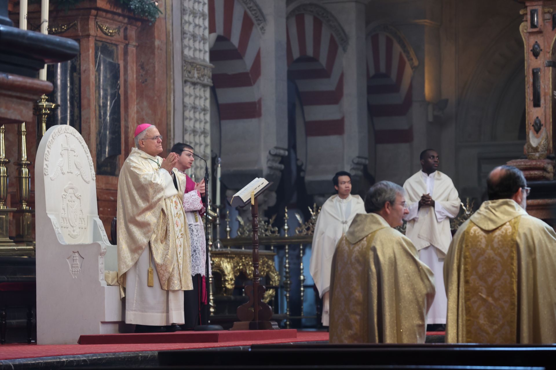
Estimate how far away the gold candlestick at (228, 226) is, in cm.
2451.6
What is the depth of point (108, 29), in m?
19.937
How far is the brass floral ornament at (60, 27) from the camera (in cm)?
1967.2
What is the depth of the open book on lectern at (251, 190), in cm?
1728.1
